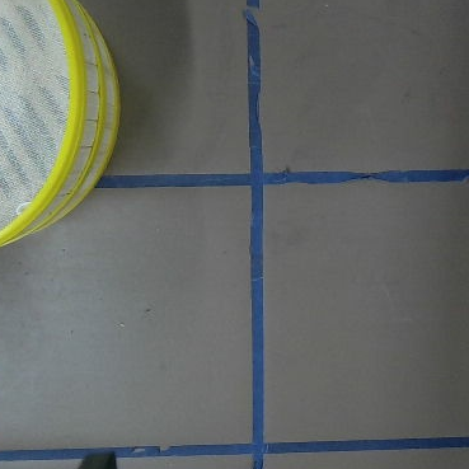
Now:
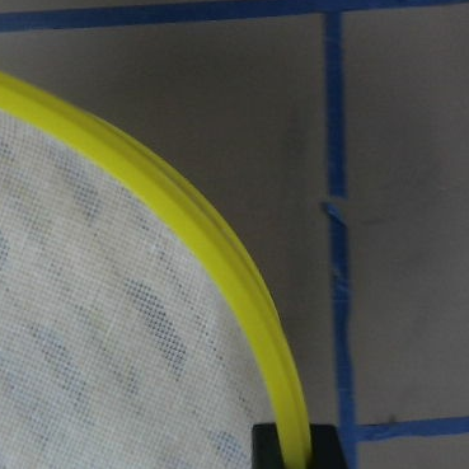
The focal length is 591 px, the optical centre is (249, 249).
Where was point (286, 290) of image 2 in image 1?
[216, 73]
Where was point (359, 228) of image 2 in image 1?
[268, 30]
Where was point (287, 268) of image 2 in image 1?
[217, 57]
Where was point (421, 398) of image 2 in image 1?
[308, 157]
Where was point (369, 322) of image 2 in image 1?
[273, 99]
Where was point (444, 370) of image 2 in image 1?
[324, 137]
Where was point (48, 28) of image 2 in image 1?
out of view
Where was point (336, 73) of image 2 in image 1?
out of view
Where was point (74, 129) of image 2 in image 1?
out of view
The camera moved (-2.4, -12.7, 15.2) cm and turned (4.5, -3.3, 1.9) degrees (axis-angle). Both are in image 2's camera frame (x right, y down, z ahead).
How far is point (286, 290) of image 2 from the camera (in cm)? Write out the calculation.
Match in image 1: (216, 73)
Lens distortion: small
With the camera's turn undone = (216, 73) rotated by (-4.5, 3.3, -1.9) degrees = (245, 123)
Disparity in y = 123 - 290 = -167 px
Pixels from centre = 123 - 249 = -126 px
Depth = (focal length · move down - pixels from centre · move ahead) / disparity = (591 · (-12.7) - (-126) · 15.2) / (-167) = (-7505.7 - (-1915.2)) / (-167) = -5590.5 / (-167) = 33.5 cm
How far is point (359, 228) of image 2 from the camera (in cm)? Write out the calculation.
Match in image 1: (268, 30)
Lens distortion: small
With the camera's turn undone = (268, 30) rotated by (-4.5, 3.3, -1.9) degrees = (295, 80)
Disparity in y = 80 - 228 = -148 px
Pixels from centre = 80 - 249 = -169 px
Depth = (focal length · move down - pixels from centre · move ahead) / disparity = (591 · (-12.7) - (-169) · 15.2) / (-148) = (-7505.7 - (-2568.8)) / (-148) = -4936.9 / (-148) = 33.4 cm
